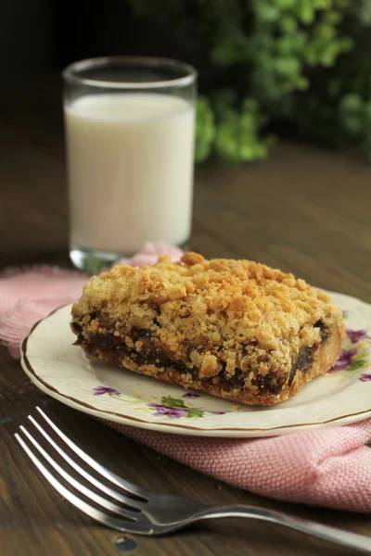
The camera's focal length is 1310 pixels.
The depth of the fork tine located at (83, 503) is 41.2 cm.
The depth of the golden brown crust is 45.8 cm.
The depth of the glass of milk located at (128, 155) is 60.2 cm.
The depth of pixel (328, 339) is 48.0 cm.
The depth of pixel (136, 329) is 47.4 cm.
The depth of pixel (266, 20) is 77.5 cm.
